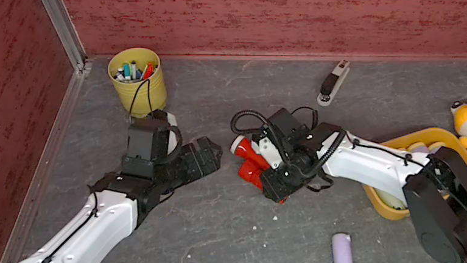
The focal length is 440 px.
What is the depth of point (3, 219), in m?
0.94
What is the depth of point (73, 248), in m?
0.50
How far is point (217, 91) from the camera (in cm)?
116.2
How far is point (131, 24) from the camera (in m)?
1.18
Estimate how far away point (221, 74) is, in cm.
119.8
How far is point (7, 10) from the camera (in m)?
0.94
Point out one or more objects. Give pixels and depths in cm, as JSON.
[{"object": "black beige stapler", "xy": [332, 83], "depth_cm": 111.7}]
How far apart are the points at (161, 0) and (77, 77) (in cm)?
35.5
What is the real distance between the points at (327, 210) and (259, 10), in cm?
52.6
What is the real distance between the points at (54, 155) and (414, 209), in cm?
86.5
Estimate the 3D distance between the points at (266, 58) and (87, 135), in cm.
51.3
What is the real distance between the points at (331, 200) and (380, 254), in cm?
14.8
